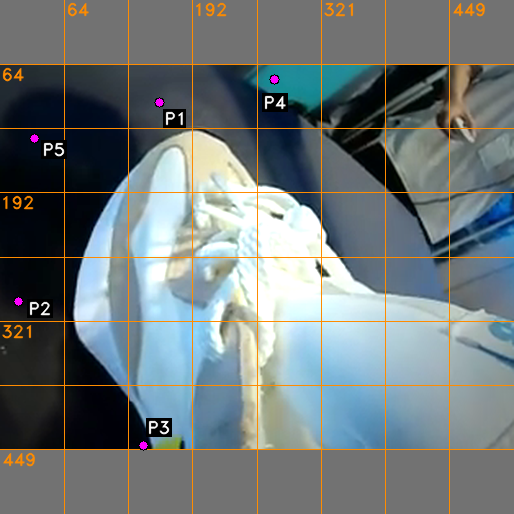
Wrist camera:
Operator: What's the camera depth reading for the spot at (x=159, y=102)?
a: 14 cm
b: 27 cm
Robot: b
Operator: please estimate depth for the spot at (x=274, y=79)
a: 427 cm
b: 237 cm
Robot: b
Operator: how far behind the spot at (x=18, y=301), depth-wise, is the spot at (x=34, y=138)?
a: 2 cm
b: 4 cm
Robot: b
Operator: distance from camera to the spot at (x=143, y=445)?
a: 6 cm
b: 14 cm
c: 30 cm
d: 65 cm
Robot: b
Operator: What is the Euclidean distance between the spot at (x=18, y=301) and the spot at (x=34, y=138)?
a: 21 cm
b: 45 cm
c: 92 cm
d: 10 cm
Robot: d
